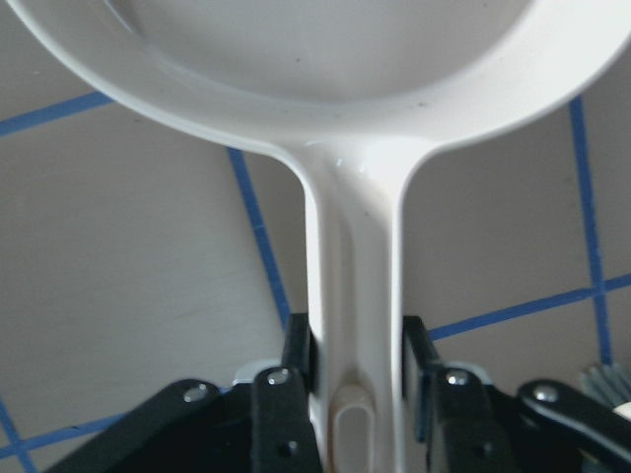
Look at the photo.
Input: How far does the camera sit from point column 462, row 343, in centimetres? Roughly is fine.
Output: ~35cm.
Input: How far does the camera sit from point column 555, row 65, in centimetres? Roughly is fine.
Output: ~16cm.
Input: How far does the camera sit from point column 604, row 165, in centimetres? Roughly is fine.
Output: ~34cm.
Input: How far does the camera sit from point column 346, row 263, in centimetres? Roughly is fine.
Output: ~15cm.
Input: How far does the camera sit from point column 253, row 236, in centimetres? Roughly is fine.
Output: ~32cm.
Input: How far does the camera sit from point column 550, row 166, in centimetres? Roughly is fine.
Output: ~33cm.
